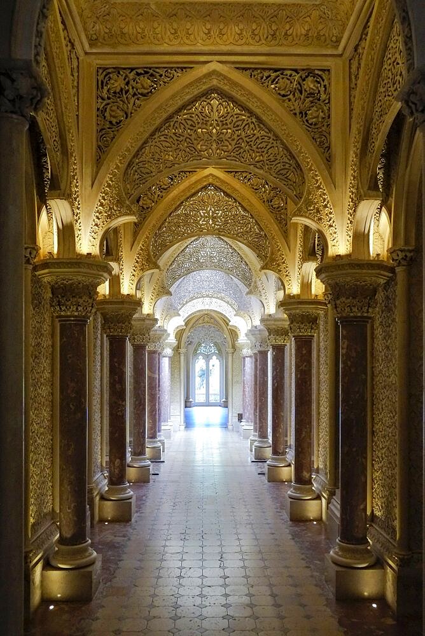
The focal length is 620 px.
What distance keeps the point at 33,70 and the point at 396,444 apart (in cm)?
434

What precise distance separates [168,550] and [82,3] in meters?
5.94

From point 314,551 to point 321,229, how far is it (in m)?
3.84

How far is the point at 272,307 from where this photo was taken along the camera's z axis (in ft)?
41.9

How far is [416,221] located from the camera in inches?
218

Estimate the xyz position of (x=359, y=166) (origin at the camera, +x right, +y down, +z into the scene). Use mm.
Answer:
(1344, -1390, 5719)

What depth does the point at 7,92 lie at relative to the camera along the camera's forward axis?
10.5ft

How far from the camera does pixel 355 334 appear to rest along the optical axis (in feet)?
19.8

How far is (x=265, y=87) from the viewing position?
608cm

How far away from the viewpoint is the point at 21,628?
3121 mm

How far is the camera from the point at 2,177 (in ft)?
10.5

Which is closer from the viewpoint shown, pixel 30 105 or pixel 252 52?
pixel 30 105

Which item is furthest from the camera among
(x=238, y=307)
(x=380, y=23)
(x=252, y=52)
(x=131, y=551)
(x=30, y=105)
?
(x=238, y=307)

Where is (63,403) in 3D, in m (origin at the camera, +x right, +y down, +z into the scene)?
(-1.41, 0.81, 5.93)

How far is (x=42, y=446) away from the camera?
609cm

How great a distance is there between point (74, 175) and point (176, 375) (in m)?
18.2

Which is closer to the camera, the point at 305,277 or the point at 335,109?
the point at 335,109

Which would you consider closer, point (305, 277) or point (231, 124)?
point (231, 124)

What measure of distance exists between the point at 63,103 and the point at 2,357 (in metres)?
3.04

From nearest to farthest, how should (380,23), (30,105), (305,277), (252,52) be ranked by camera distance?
1. (30,105)
2. (380,23)
3. (252,52)
4. (305,277)

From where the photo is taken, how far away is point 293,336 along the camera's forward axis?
355 inches

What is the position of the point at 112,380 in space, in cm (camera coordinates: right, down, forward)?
(-138, 86, 865)

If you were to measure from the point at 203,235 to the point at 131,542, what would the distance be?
189 inches
